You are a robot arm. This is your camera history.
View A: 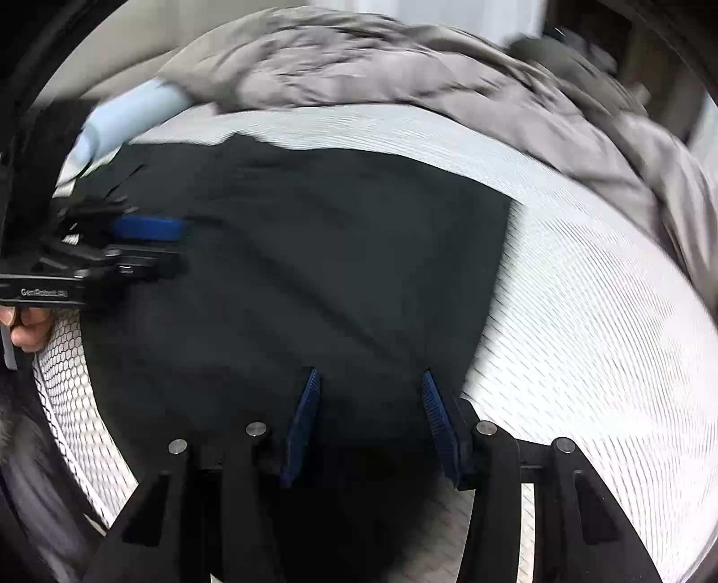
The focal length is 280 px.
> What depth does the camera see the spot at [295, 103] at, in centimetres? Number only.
44.7
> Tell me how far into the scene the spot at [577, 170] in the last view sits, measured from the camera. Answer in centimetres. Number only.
32.7
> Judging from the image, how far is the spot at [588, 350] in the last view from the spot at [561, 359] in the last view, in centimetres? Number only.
2.9
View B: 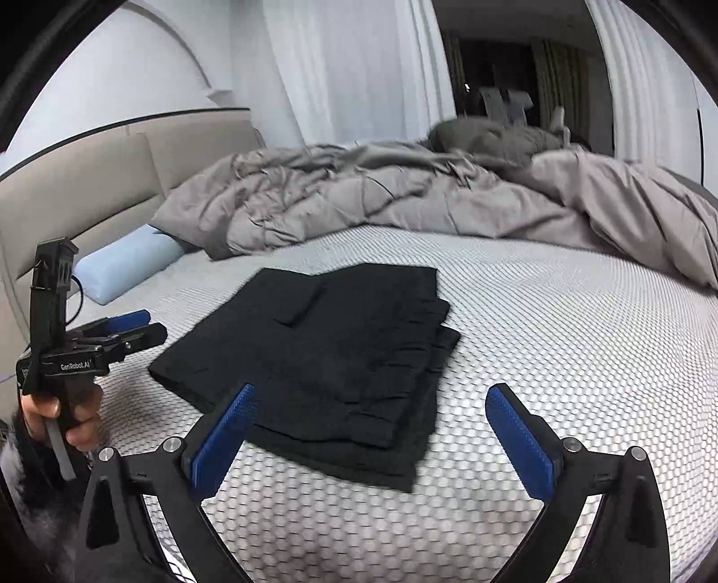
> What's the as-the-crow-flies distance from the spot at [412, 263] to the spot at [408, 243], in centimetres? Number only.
9.9
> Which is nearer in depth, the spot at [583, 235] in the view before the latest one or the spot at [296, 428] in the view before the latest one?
spot at [296, 428] in the view before the latest one
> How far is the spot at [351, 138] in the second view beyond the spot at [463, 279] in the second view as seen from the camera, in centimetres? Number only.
130.8
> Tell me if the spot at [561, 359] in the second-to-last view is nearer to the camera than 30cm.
yes
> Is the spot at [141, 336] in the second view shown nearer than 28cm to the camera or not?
yes
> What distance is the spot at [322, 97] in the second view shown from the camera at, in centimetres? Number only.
155.4
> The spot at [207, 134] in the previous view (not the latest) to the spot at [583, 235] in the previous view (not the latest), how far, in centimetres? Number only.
55.4
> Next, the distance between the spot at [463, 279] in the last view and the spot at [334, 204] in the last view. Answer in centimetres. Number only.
45.5
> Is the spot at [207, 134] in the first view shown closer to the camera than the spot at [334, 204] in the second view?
yes
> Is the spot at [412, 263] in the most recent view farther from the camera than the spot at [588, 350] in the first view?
yes
